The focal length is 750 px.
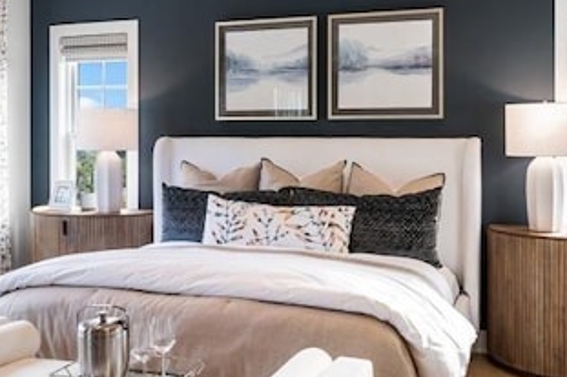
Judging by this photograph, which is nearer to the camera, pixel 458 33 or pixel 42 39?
pixel 458 33

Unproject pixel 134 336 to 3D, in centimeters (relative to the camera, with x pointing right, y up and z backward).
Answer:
(-57, -56, -281)

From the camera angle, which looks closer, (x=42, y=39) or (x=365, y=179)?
(x=365, y=179)

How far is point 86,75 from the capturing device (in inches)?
219

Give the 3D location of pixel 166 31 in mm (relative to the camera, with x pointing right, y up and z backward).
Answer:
(-825, 1105, -5209)

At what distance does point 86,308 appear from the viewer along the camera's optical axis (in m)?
2.90

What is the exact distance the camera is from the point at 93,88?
18.2 ft

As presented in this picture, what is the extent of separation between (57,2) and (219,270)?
11.0 ft

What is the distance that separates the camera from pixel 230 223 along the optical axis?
13.2 ft

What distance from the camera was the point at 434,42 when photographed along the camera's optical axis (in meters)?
4.59

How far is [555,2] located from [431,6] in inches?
27.7

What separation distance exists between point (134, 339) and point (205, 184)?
6.52ft

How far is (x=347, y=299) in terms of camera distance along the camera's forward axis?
2669 mm

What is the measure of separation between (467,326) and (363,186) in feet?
4.38

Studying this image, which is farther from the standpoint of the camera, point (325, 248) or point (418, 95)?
point (418, 95)

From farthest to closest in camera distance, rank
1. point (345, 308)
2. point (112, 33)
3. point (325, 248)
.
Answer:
point (112, 33), point (325, 248), point (345, 308)

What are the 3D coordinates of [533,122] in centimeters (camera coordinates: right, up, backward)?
(134, 35, -409)

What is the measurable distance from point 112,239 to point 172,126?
36.6 inches

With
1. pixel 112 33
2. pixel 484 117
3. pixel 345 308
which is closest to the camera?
pixel 345 308

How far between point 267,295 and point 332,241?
1105mm

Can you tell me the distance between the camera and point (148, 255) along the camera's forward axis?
338 cm

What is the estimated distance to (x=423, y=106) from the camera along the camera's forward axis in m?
4.64

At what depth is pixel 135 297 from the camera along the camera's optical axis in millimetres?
2914
